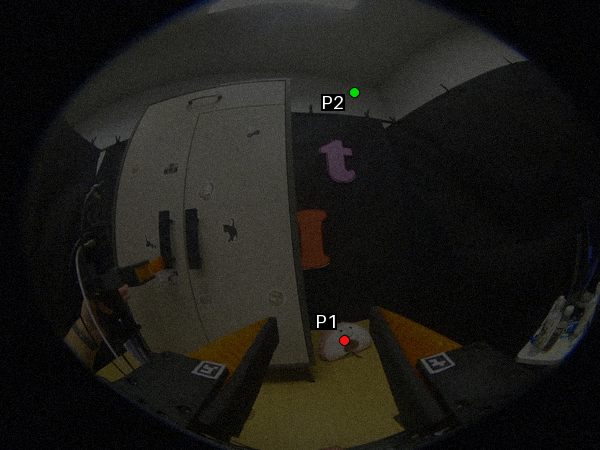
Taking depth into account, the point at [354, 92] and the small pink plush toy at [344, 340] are 237.4cm apart.
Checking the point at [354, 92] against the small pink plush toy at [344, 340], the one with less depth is the small pink plush toy at [344, 340].
